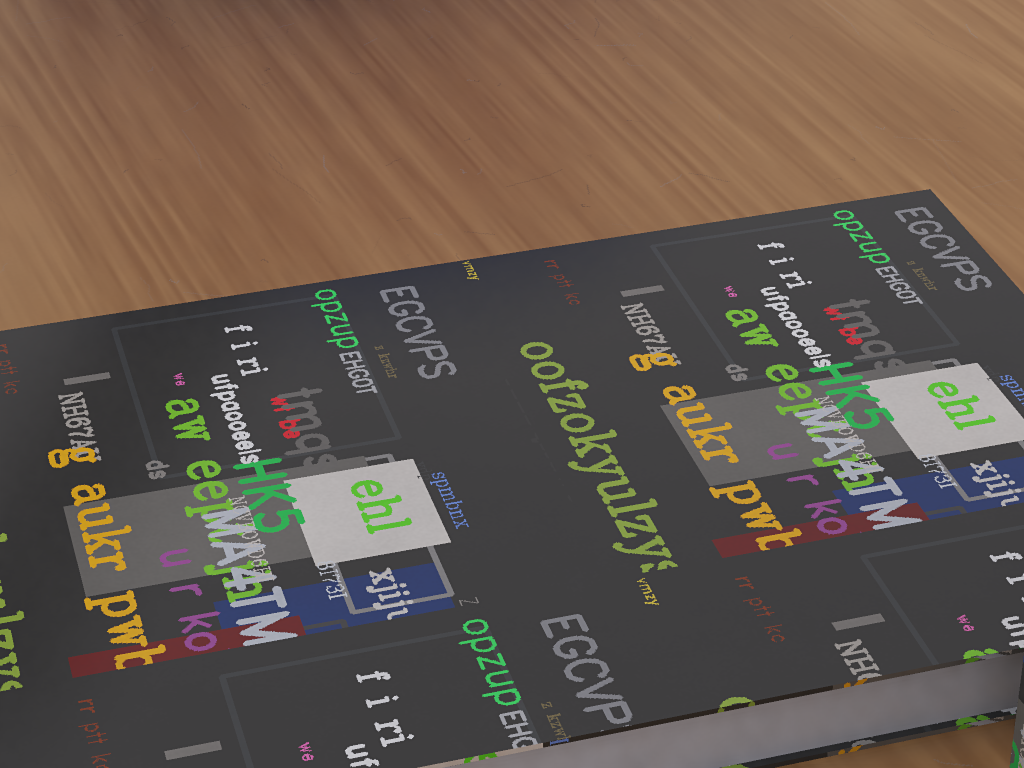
1. distance pixel <541, 280> and pixel <1019, 749>
1. 110.0 cm 2. 56.8 cm 3. 29.4 cm 4. 15.2 cm
4.
2. What's the camera depth reading for pixel <470, 370>?
1. 10.7 cm 2. 22.9 cm 3. 48.9 cm
3.
3. does pixel <541, 280> exceed 120 cm in distance from the camera
1. Yes 2. No
2.
